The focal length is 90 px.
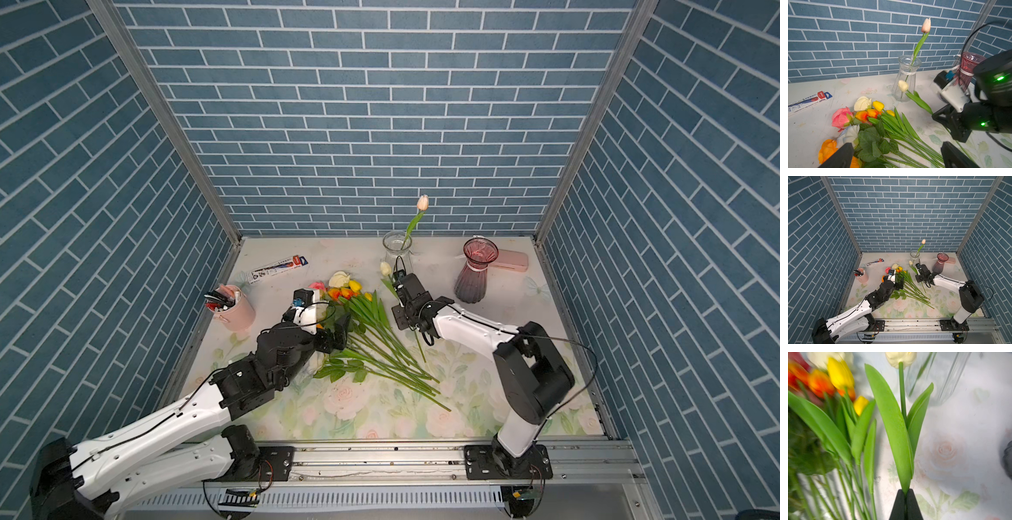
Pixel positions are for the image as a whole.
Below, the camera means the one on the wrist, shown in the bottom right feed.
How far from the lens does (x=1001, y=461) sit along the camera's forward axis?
192 millimetres

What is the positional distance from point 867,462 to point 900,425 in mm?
108

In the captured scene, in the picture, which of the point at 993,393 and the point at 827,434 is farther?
the point at 993,393

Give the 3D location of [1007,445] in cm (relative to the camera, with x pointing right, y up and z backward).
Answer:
(23.2, -1.9, -19.4)

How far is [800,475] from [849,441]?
0.348ft

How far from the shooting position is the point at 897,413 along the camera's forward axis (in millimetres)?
85

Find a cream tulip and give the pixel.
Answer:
(901, 357)

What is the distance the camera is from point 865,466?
0.16m

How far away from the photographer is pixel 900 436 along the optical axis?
0.271 ft

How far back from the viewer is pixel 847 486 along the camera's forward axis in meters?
0.17

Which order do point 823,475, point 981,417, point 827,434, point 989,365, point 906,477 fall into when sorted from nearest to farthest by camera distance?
1. point 906,477
2. point 827,434
3. point 823,475
4. point 981,417
5. point 989,365

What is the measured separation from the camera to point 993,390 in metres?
0.24

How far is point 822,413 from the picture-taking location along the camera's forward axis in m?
0.14

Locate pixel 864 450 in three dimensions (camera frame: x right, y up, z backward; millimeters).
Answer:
(-60, -24, -163)

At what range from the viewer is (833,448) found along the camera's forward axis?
15.1 cm

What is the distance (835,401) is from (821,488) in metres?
0.15

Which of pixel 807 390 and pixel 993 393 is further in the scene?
pixel 993 393

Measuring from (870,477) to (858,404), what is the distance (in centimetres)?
11.7
